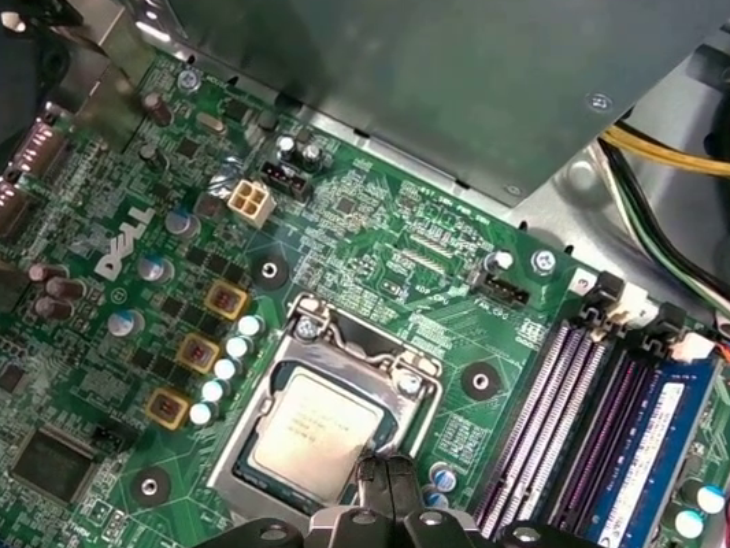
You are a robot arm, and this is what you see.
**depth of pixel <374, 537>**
around 3.9 in

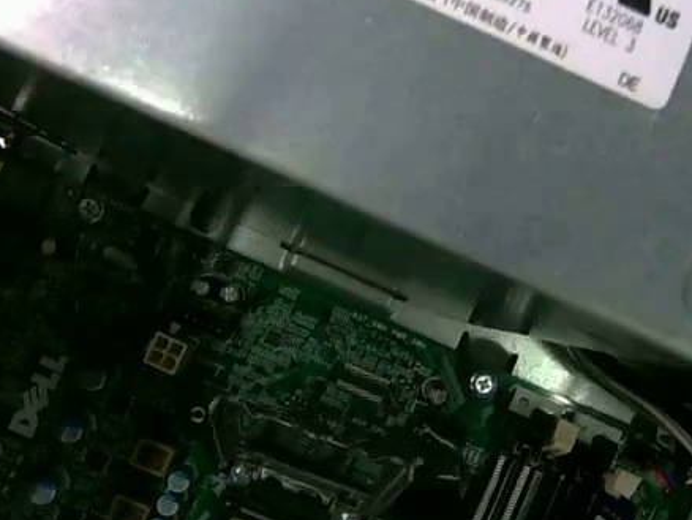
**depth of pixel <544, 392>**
around 7.7 in

